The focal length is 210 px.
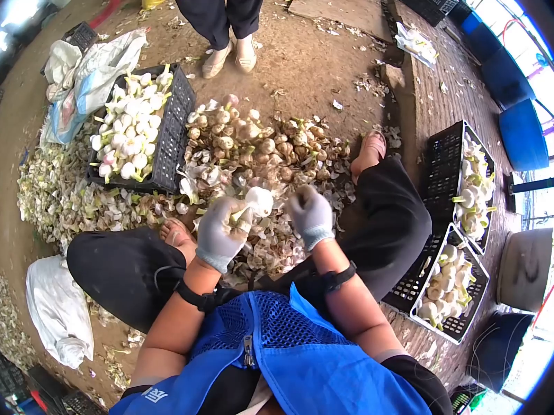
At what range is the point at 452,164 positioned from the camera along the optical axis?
22.20 inches

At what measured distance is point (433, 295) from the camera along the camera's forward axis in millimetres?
505

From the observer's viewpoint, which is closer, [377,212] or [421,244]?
[421,244]

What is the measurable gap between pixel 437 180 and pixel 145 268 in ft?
3.058

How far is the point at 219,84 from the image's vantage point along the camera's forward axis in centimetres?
78.5

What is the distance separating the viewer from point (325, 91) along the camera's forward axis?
83.7cm

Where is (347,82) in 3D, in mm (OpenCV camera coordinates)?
(346, -596, 852)

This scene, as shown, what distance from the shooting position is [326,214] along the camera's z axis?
0.399m

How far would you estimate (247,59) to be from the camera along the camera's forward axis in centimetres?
75.6

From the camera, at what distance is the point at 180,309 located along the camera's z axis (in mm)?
301

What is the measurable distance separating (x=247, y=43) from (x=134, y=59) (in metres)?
0.586

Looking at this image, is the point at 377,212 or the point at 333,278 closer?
the point at 333,278

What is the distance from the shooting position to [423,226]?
36.1 cm

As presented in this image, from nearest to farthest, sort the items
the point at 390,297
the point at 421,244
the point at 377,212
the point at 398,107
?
1. the point at 421,244
2. the point at 377,212
3. the point at 390,297
4. the point at 398,107

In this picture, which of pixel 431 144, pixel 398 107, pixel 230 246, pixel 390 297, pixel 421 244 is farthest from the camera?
pixel 398 107

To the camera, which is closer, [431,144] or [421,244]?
[421,244]

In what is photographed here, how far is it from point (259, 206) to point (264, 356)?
0.240m

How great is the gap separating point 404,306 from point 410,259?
22.4 centimetres

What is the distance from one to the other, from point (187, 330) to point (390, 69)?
1.328 meters

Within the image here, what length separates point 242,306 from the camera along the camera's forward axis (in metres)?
0.294

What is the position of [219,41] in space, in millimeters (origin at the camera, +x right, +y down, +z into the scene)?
(-211, -653, 622)

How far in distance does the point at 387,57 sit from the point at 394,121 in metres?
0.546

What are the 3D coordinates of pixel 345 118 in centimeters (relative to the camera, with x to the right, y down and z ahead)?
(30.0, -38.5, 82.9)
